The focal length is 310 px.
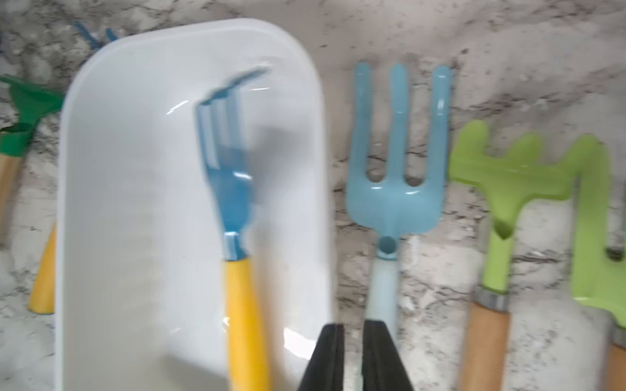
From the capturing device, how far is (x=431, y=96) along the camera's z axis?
0.650 feet

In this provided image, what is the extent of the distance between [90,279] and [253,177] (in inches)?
4.54

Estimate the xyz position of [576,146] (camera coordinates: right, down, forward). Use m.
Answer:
(0.164, -0.028, 0.175)

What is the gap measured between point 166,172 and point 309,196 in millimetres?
116

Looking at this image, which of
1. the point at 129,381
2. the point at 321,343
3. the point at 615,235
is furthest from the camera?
the point at 129,381

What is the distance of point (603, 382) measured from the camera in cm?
17.7

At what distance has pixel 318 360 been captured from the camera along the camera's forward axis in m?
0.081

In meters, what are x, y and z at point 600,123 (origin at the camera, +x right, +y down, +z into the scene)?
(0.178, -0.041, 0.171)

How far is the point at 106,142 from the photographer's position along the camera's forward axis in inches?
8.47

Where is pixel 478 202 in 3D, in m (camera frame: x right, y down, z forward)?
(0.109, 0.004, 0.194)

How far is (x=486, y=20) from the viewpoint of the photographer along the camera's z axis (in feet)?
0.611

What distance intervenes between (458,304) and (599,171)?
0.378 feet

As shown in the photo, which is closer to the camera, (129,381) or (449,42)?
(449,42)

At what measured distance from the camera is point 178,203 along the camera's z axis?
24.8 cm

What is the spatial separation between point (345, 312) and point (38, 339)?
25.4cm

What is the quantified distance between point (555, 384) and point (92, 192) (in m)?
0.309

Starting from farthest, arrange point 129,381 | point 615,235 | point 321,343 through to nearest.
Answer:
point 129,381, point 615,235, point 321,343

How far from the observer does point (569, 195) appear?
175mm

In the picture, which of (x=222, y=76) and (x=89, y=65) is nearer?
(x=89, y=65)

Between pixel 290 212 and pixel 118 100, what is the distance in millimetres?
130

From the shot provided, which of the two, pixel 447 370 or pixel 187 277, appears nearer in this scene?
pixel 447 370

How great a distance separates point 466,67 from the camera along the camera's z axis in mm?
191

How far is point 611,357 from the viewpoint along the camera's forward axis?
6.58 inches
